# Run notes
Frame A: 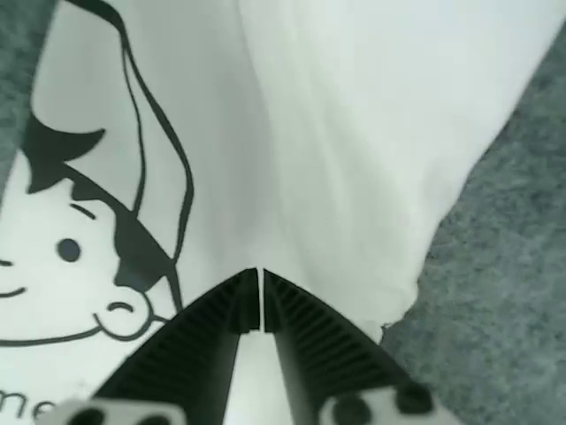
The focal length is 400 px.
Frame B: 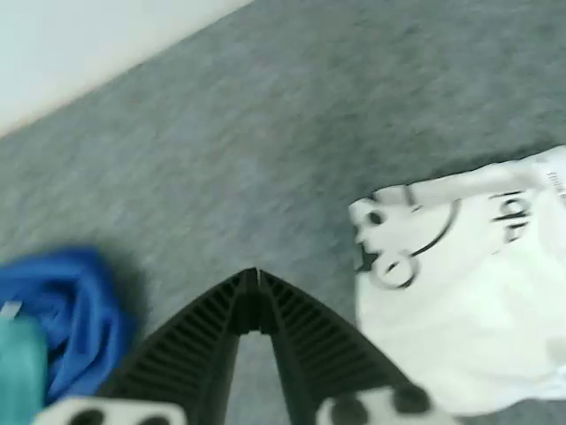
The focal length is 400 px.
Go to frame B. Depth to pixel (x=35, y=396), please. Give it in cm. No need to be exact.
Somewhere near 24 centimetres.
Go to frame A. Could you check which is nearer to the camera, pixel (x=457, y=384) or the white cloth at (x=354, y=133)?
The white cloth at (x=354, y=133) is nearer.
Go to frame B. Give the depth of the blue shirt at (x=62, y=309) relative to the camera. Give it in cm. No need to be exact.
About 28 centimetres.
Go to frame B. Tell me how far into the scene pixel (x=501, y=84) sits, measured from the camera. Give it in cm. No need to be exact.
It's about 30 centimetres away.
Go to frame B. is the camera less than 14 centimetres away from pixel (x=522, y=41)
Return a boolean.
false
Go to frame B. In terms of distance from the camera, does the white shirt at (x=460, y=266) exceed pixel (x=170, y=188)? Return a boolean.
false
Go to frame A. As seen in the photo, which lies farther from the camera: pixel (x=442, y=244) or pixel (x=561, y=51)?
Pixel (x=442, y=244) is deeper.
